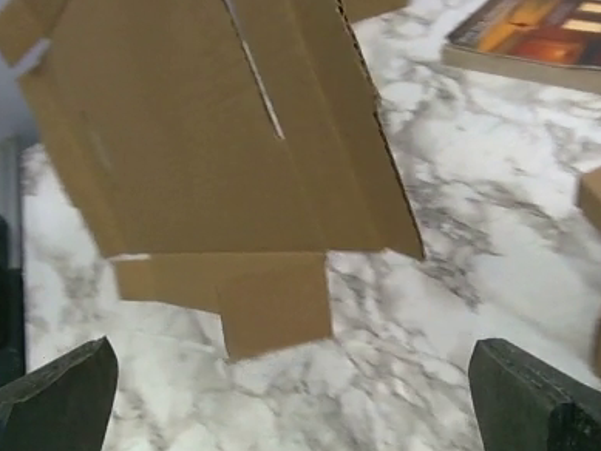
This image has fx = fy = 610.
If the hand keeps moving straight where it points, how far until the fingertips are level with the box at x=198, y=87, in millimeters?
108mm.
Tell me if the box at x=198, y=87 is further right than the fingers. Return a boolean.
False
